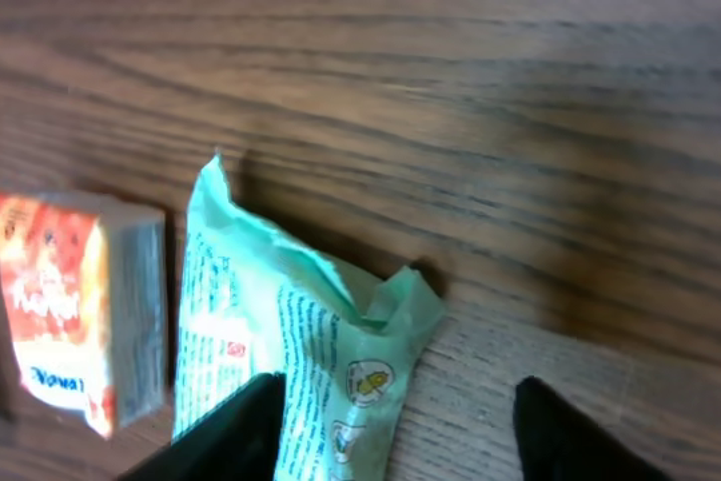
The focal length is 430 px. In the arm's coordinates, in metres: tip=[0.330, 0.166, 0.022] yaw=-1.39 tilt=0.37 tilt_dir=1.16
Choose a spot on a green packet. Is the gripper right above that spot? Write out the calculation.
Green packet: pixel (299, 348)
Spot straight below the gripper: (411, 380)
Gap right in the image ≈ -0.025 m
Gap up in the image ≈ 0.008 m
Image right, in the arm's axes = (cos(yaw), sin(yaw)) = (cos(-1.39), sin(-1.39)) = (0.180, -0.984)
Image up, in the arm's axes = (-sin(yaw), cos(yaw)) = (0.984, 0.180)
Move = gap right * image right + gap up * image up = -0.025 * (0.180, -0.984) + 0.008 * (0.984, 0.180) = (0.003, 0.026) m
Target = tip + move = (0.330, 0.166) + (0.003, 0.026) = (0.333, 0.192) m
Length of the move = sqrt(0.003^2 + 0.026^2) = 0.026 m
Lined up (within 0.02 m)? 0.026 >= 0.02, so no
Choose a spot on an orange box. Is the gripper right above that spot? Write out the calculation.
Orange box: pixel (72, 307)
Spot straight below the gripper: (411, 380)
Gap right in the image ≈ -0.110 m
Gap up in the image ≈ 0.004 m
Image right, in the arm's axes = (cos(yaw), sin(yaw)) = (cos(-1.39), sin(-1.39)) = (0.180, -0.984)
Image up, in the arm's axes = (-sin(yaw), cos(yaw)) = (0.984, 0.180)
Move = gap right * image right + gap up * image up = -0.110 * (0.180, -0.984) + 0.004 * (0.984, 0.180) = (-0.016, 0.109) m
Target = tip + move = (0.330, 0.166) + (-0.016, 0.109) = (0.314, 0.275) m
Length of the move = sqrt((-0.016)^2 + 0.109^2) = 0.110 m
Lined up (within 0.02 m)? 0.110 >= 0.02, so no
